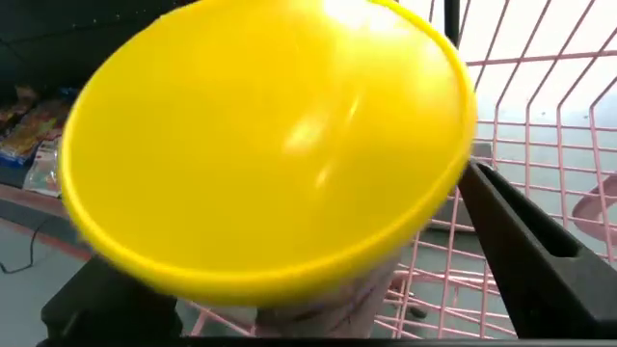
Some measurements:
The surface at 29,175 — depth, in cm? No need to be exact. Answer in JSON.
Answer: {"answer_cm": 65}
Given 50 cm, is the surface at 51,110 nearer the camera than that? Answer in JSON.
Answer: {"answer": false}
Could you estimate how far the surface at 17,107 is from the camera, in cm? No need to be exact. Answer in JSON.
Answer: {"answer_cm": 93}
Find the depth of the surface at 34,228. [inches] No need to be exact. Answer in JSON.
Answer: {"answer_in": 49}
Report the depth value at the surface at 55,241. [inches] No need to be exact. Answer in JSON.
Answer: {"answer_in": 46}
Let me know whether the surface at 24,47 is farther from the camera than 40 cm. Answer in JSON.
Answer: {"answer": true}
